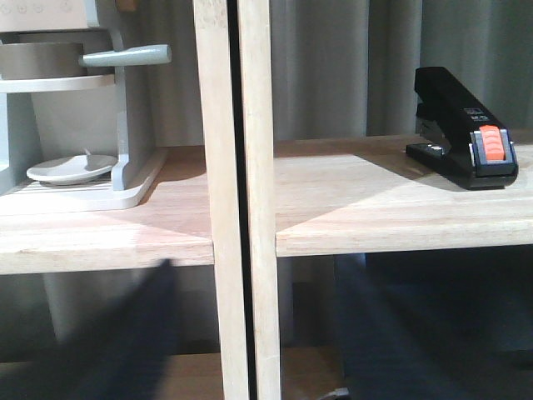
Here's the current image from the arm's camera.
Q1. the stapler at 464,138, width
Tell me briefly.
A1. Around 70 millimeters across.

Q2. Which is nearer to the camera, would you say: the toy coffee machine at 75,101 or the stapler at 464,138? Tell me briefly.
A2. the stapler

